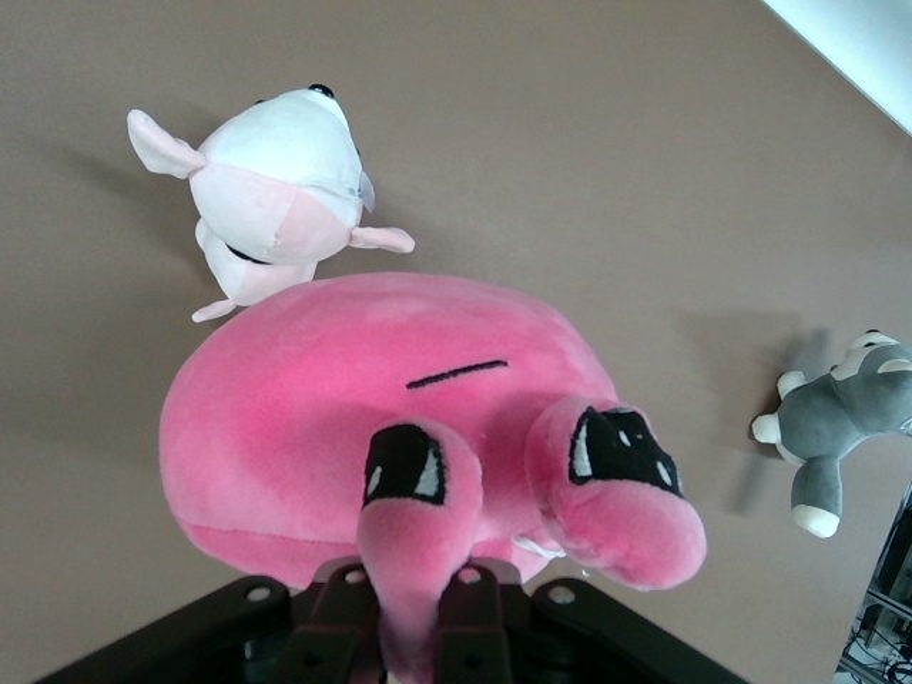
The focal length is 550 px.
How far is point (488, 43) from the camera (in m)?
0.51
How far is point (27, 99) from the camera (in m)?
0.39
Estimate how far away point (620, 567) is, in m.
0.14
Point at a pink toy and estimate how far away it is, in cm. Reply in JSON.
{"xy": [413, 423], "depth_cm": 15.0}
